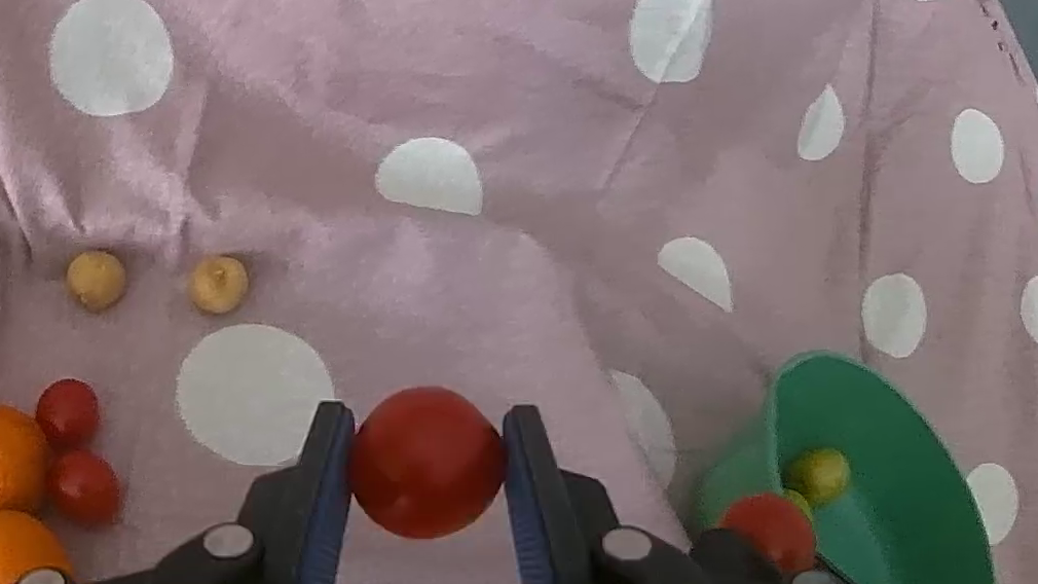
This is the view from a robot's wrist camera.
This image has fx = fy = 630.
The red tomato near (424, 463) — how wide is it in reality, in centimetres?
Roughly 2.8 centimetres.
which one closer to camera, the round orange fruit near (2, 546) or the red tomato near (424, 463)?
the red tomato
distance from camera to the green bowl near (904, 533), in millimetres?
It's about 285 millimetres away.
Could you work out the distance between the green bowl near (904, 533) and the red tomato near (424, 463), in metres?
~0.367 metres
